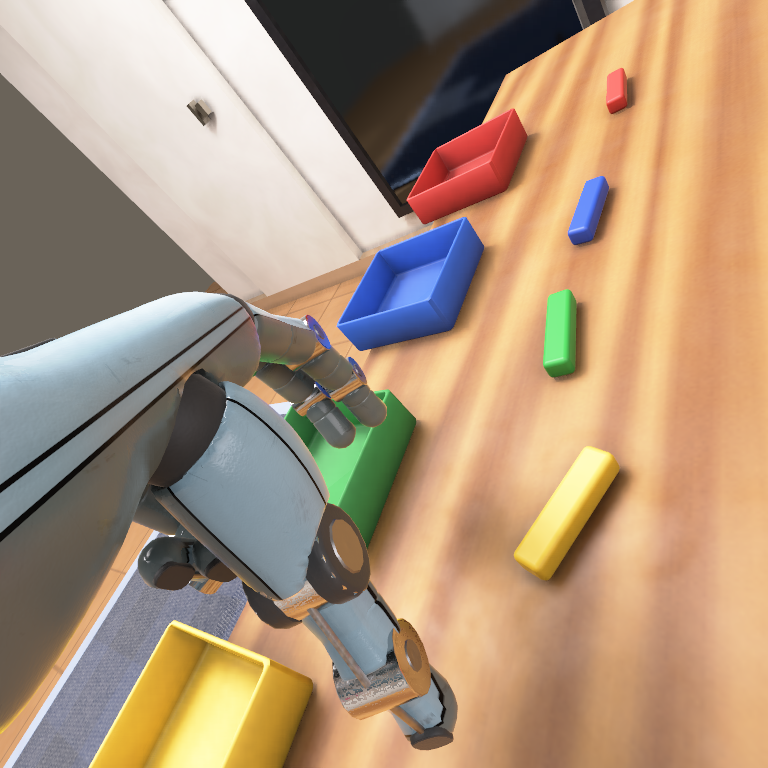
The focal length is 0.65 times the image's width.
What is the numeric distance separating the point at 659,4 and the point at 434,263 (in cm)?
39.3

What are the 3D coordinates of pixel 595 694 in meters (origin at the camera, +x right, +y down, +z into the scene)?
(0.074, 0.109, 0.179)

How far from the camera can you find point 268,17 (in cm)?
187.6

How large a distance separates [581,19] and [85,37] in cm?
203.0

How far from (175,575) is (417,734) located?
0.252 ft

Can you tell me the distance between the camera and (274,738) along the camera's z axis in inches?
9.08

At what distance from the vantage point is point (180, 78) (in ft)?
7.201

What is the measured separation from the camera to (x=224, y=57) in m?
2.123

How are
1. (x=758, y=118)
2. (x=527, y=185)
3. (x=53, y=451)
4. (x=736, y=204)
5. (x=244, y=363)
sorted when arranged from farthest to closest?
(x=527, y=185), (x=758, y=118), (x=736, y=204), (x=244, y=363), (x=53, y=451)

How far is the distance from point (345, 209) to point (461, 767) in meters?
2.559

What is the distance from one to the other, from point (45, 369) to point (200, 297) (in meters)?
0.063

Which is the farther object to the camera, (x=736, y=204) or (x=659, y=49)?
(x=659, y=49)

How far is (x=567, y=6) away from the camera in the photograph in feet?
5.028

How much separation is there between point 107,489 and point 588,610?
18.9 cm

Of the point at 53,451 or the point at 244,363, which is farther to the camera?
the point at 244,363

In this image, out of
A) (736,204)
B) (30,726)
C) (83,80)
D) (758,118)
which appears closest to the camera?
(736,204)

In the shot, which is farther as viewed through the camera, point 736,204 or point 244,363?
point 736,204

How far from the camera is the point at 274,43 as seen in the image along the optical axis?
200.1 centimetres

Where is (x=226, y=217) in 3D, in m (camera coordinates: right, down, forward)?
(-0.857, -0.906, 2.780)

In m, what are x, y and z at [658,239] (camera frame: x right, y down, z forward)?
(0.166, -0.088, 0.310)

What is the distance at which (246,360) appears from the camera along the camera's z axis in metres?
0.131

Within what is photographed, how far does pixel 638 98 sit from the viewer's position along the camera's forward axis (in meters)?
0.438

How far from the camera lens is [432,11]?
1.669m
